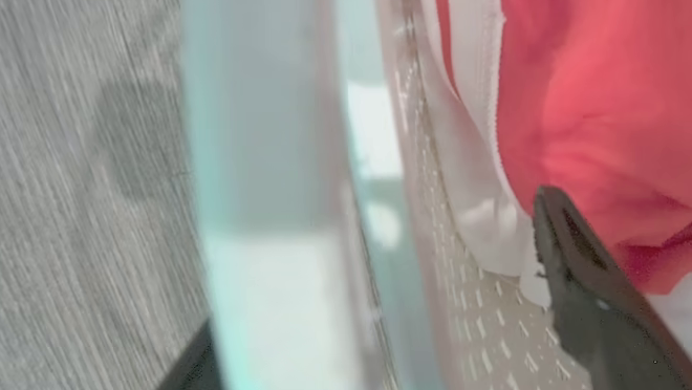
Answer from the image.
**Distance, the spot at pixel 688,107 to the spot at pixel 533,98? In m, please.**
0.045m

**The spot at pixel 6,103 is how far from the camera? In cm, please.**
22.4cm

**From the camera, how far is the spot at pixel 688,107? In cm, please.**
12.4cm

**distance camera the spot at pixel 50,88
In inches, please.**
8.7in

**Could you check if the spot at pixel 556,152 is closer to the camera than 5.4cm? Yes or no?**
No

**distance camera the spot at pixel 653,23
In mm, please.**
122mm

